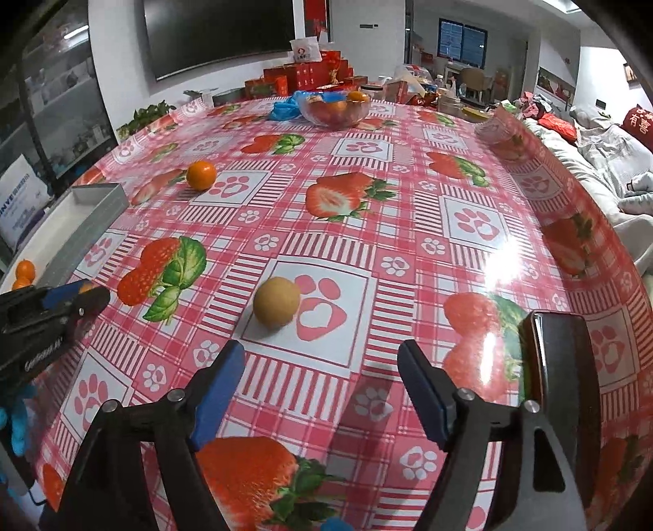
**Is the breadth of the tan round fruit smaller than 6 centimetres?**
yes

**What's the distance to the blue bag from the camera position in cm? No need to be exact. Spell it out.**
thirty-eight centimetres

**What's the distance from my viewpoint to the tan round fruit in cm? No need to be exact. Spell it out.**
twelve centimetres

